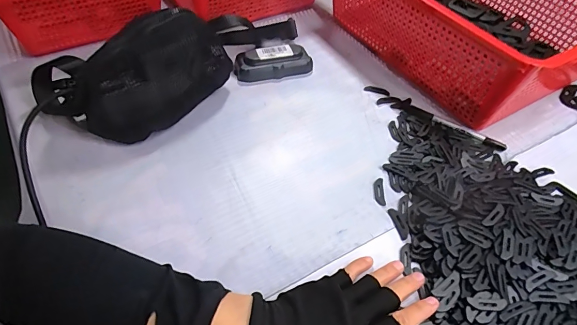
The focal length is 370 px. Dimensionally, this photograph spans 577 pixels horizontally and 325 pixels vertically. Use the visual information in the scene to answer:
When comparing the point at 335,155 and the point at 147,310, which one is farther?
the point at 335,155

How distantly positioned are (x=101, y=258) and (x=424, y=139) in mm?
372

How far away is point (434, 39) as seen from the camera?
0.478 meters

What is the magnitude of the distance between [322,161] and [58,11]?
1.320 feet

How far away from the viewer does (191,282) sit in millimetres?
294

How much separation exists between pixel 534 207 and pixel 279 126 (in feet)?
0.991

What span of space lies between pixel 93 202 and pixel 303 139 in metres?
0.243

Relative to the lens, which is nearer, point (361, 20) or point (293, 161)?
point (293, 161)

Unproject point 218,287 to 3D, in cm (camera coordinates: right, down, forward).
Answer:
(-5.6, 10.1, 30.2)

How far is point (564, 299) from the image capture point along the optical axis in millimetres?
332

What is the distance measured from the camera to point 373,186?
41.6cm

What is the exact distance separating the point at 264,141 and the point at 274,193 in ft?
0.271

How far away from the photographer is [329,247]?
0.365m

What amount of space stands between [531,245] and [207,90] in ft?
1.316

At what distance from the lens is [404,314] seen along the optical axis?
0.302 meters

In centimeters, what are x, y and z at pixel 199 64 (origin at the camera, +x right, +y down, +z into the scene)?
(-11.2, -12.2, 46.5)

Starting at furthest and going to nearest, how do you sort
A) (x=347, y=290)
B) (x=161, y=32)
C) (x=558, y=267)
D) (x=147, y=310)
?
(x=161, y=32) > (x=558, y=267) > (x=347, y=290) > (x=147, y=310)

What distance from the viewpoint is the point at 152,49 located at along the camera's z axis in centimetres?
41.1

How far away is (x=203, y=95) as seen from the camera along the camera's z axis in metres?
0.478

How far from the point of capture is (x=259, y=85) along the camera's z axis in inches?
20.67

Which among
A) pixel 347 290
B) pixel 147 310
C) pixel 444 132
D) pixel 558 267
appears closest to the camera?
pixel 147 310

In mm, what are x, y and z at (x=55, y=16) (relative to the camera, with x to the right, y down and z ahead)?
(-315, -196, 501)

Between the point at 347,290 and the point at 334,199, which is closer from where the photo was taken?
the point at 347,290
